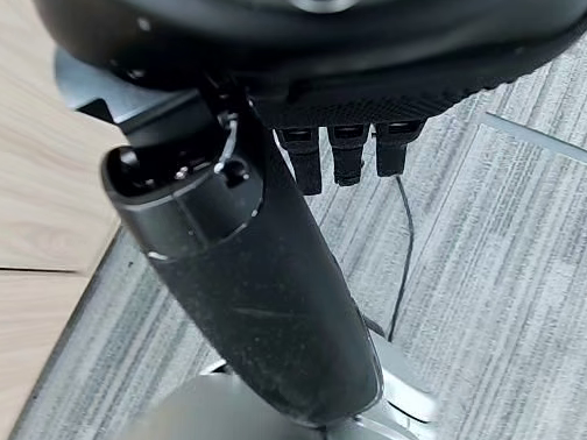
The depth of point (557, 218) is 507 millimetres.
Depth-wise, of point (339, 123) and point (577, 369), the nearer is point (339, 123).
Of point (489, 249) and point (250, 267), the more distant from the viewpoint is point (489, 249).
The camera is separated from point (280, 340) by 86 millimetres.
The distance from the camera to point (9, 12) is 319 millimetres.
